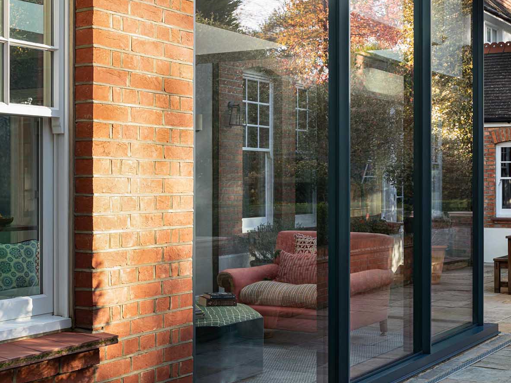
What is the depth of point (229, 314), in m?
4.199
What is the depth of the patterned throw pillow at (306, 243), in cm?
493.0
